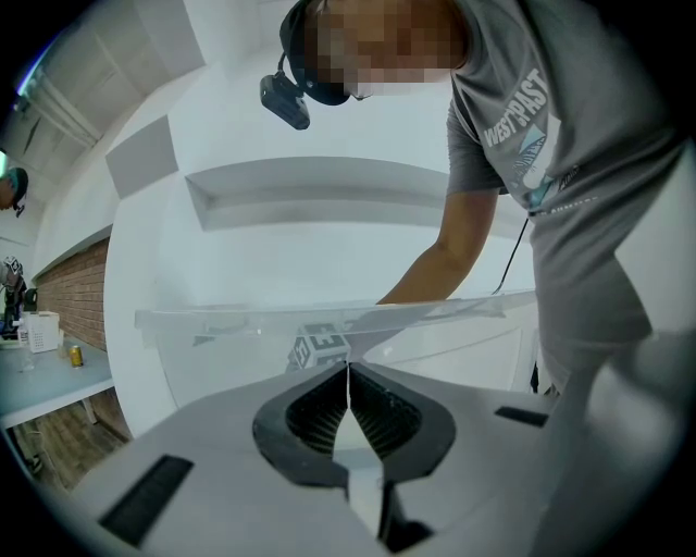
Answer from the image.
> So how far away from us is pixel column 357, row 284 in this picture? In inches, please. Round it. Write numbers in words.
Twenty-three inches.
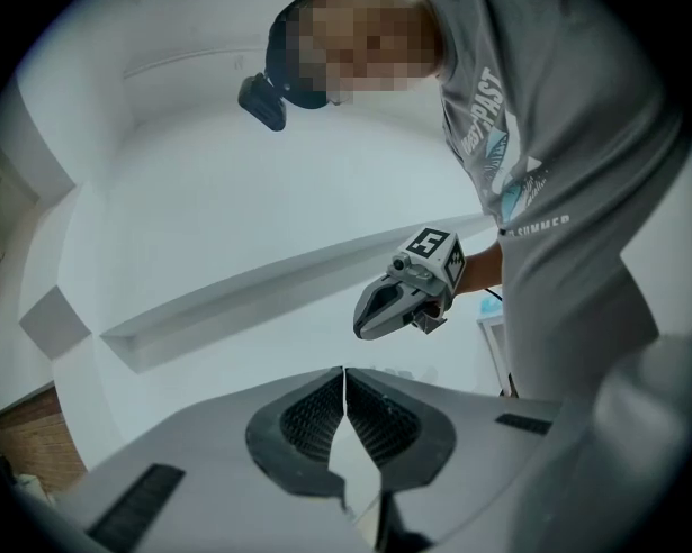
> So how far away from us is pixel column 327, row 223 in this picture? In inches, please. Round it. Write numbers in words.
Twenty-five inches.
